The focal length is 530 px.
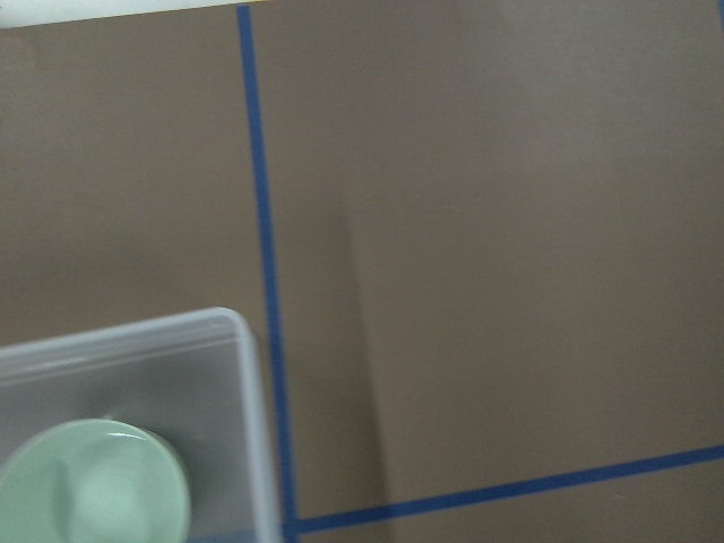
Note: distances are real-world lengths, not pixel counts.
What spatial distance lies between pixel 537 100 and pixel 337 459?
310 mm

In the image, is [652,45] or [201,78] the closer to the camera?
[201,78]

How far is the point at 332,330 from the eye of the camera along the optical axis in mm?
375

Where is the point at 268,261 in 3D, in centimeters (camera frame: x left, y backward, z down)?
(6.8, -37.9, -0.9)

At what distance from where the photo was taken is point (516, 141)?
0.405m

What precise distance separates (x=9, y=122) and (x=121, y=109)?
0.080 meters

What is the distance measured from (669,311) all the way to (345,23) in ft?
1.084

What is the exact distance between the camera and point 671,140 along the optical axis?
0.413 m

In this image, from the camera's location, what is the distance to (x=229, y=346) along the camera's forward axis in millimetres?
368

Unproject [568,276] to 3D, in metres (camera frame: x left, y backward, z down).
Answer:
(-0.153, -0.392, 0.001)

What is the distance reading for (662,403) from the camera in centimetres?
38.6

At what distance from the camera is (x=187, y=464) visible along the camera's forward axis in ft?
1.168

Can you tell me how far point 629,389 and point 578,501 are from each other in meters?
0.089

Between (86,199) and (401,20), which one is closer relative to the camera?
(86,199)

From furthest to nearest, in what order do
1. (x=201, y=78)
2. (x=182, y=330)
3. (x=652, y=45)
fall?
(x=652, y=45), (x=201, y=78), (x=182, y=330)

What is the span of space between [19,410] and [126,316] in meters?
0.092

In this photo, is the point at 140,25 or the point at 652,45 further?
the point at 652,45

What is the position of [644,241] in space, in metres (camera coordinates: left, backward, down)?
(-0.214, -0.400, -0.025)

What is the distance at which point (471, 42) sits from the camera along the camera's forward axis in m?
0.413

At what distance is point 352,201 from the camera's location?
1.275ft

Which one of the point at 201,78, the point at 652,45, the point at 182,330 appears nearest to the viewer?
the point at 182,330

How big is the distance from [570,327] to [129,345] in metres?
0.315

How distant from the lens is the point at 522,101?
1.344 feet
